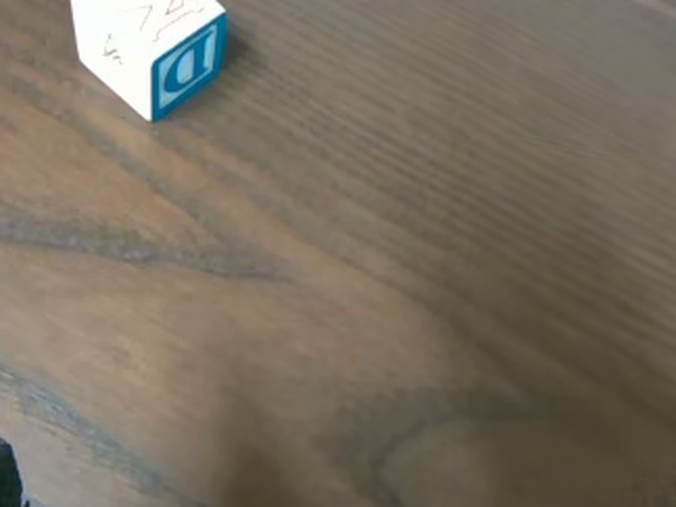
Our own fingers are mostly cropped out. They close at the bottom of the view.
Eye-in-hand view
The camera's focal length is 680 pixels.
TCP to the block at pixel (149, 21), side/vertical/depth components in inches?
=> 2.0 inches to the left, 2.0 inches up and 4.4 inches forward.
